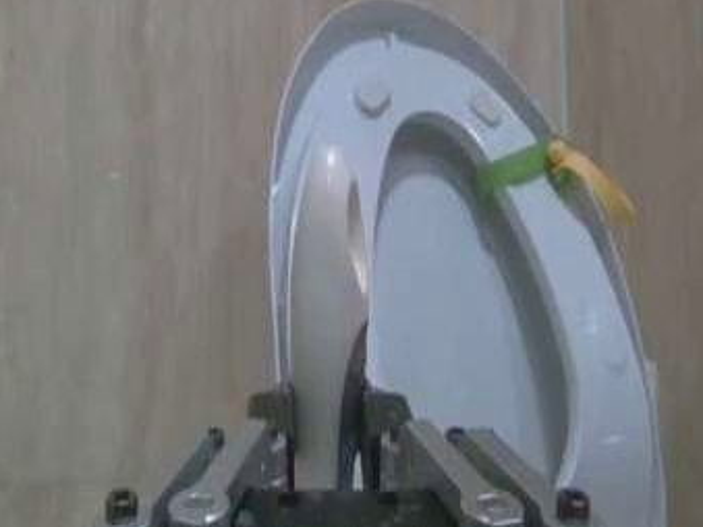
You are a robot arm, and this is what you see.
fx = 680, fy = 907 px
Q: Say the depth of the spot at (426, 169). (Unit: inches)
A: About 27.5 in
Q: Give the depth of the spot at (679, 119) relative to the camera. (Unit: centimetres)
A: About 97.0 cm
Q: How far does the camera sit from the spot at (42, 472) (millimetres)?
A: About 733 mm
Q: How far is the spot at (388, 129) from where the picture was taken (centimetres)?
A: About 65.4 cm
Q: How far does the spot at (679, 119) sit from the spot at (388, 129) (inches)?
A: About 20.9 in
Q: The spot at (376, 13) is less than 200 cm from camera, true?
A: Yep
